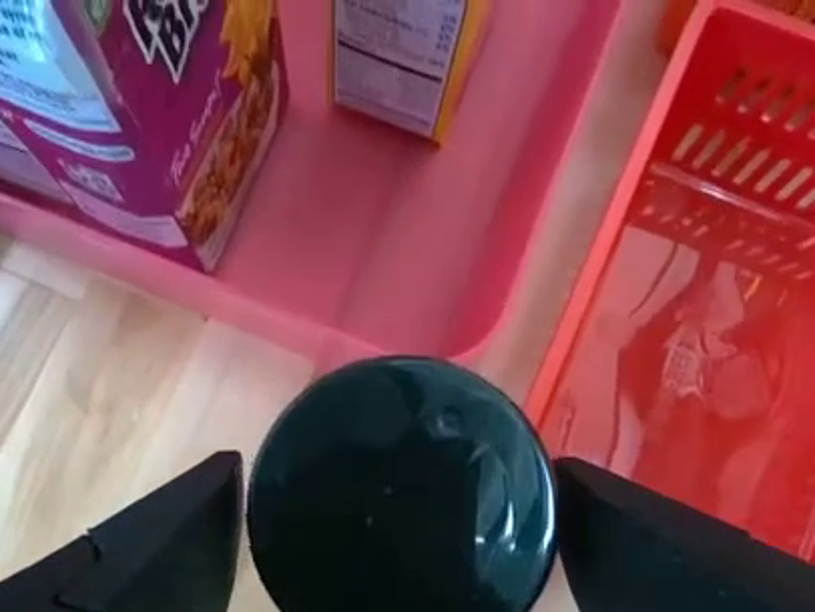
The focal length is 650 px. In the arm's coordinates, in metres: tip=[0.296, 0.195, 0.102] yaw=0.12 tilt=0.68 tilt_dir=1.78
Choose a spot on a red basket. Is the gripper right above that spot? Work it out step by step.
Red basket: at (759, 372)
Going straight down, the gripper lands at: (399, 481)
Offset right in the image ≈ 0.117 m
Offset up in the image ≈ 0.047 m
Image right, in the arm's axes = (cos(yaw), sin(yaw)) = (cos(0.12), sin(0.12)) = (0.993, 0.120)
Image up, in the arm's axes = (-sin(yaw), cos(yaw)) = (-0.120, 0.993)
Move = offset right · image right + offset up · image up = 0.117 · (0.993, 0.120) + 0.047 · (-0.120, 0.993) = (0.111, 0.061) m
Target = tip + move = (0.296, 0.195) + (0.111, 0.061) = (0.407, 0.256) m
Length of the move = √(0.111² + 0.061²) = 0.127 m
Lined up (within 0.02 m)? 0.127 ≥ 0.02, so no
